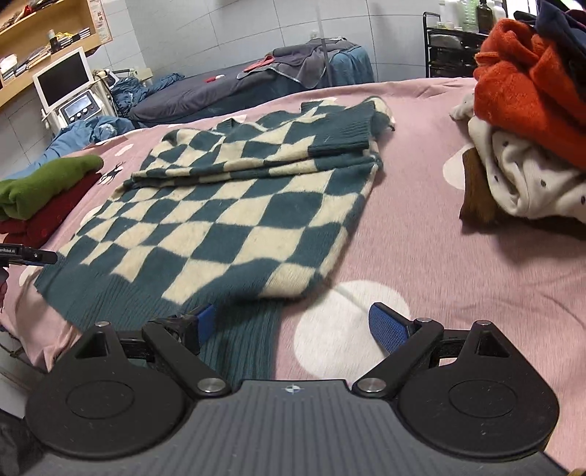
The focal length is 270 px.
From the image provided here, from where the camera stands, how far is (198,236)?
244 millimetres

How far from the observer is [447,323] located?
130 millimetres

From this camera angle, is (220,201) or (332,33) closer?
(220,201)

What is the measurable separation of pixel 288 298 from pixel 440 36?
3.307ft

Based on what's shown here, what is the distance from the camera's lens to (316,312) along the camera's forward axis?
161 mm

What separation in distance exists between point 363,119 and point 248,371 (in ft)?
0.872

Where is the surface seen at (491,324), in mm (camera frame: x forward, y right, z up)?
(77, 71, -29)

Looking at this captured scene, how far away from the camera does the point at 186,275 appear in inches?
8.21

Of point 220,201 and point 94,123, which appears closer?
point 220,201

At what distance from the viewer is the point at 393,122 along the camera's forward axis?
0.328 metres

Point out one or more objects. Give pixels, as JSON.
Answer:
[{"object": "monitor cart", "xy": [66, 88]}]

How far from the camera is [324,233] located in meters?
0.200

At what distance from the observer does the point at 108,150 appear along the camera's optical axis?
2.333ft

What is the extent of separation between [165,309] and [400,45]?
1511 mm

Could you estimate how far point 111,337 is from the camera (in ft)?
0.228

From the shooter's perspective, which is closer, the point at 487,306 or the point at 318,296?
the point at 487,306

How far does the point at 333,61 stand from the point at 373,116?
792 mm

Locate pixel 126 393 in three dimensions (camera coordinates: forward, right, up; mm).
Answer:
(46, -39, -34)
